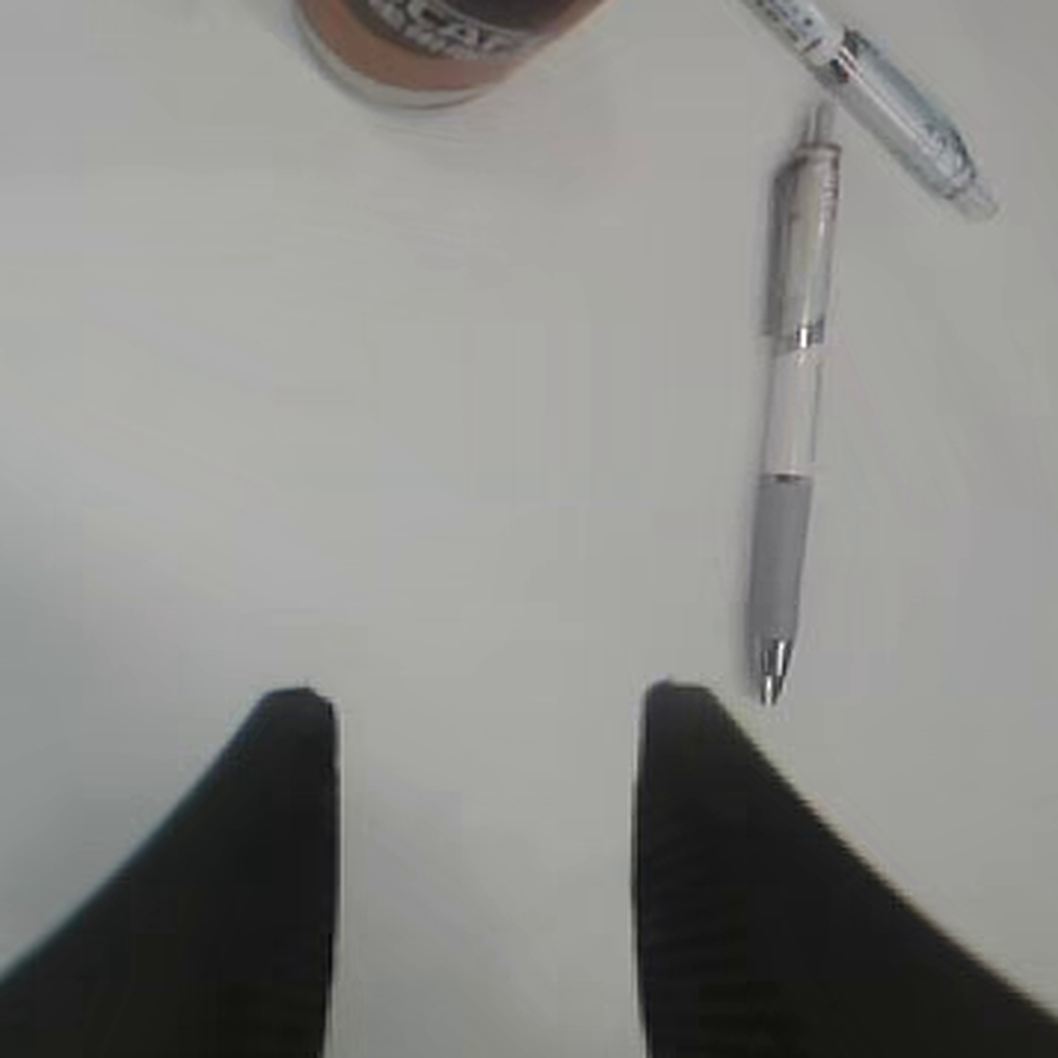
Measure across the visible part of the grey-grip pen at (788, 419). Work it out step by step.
Physical size ≈ 15.0 cm
Edge pixels: (766, 703), (812, 112)
Size in the image = sqrt((812 - 766)^2 + (703 - 112)^2) = 593 px
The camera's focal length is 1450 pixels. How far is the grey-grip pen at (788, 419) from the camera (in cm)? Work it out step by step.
Depth = focal length * physical size / size in the image = 1450 * 15.0 / 593 = 36.7 cm
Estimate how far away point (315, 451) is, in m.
0.326
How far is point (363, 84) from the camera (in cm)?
32.3
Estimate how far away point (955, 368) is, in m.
0.385
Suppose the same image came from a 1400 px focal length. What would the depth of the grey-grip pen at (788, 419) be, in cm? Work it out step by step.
Depth = focal length * physical size / size in the image = 1400 * 15.0 / 593 = 35.4 cm
